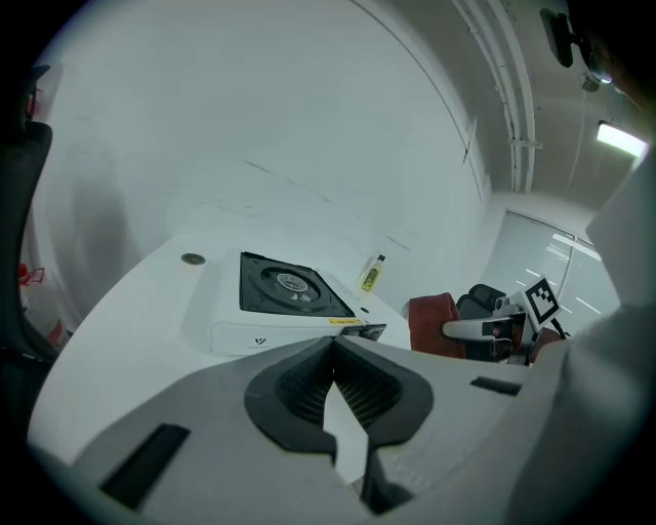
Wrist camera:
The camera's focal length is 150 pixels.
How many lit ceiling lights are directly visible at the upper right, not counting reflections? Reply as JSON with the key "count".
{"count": 1}

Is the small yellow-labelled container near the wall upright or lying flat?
Upright

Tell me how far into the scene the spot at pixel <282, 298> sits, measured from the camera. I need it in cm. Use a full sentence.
The spot at pixel <282, 298> has a depth from the camera of 24.7 cm.

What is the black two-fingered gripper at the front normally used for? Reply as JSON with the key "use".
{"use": "grasping and holding objects"}

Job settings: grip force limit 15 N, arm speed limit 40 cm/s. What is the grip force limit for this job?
15 N

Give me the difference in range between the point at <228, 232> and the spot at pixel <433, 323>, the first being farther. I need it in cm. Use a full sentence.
Relative to the camera, the point at <228, 232> is deeper than the spot at pixel <433, 323> by 25.9 cm.

